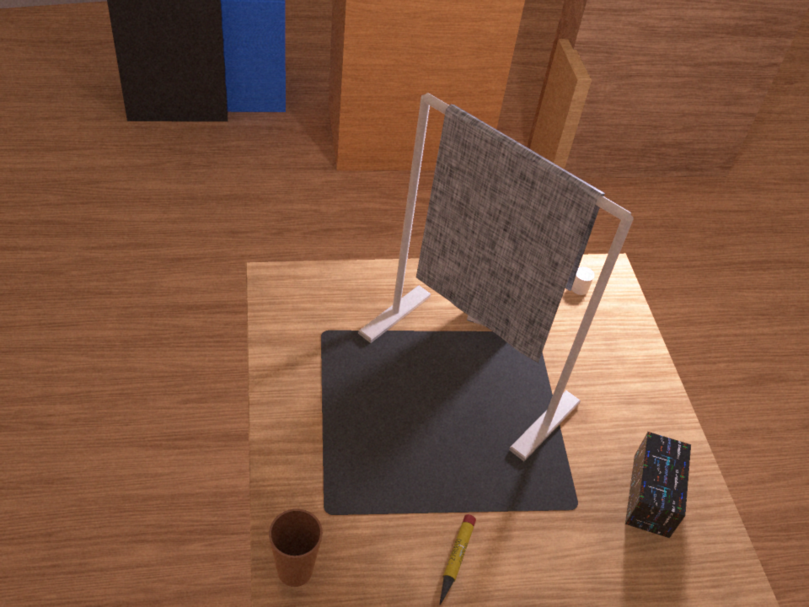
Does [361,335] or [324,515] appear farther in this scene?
[361,335]

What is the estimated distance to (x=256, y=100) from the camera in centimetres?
330.6

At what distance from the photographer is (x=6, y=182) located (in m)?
2.931

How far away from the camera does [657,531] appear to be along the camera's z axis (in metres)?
1.273

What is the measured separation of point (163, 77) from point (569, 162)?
1.538 m

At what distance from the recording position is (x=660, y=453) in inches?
50.95

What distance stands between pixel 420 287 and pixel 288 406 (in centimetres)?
34.9

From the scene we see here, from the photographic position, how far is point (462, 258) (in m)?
1.290

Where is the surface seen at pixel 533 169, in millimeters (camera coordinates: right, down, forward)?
(168, -174, 1106)

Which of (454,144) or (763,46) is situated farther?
(763,46)

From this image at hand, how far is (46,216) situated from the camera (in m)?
2.841

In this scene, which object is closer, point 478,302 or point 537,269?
point 537,269

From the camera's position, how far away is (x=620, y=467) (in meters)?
1.354

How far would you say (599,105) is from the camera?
3.028m

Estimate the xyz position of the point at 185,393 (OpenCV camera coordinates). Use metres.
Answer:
(-0.624, 0.256, 2.420)

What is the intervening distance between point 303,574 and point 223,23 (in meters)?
2.405

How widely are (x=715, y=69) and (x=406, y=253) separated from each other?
80.90 inches
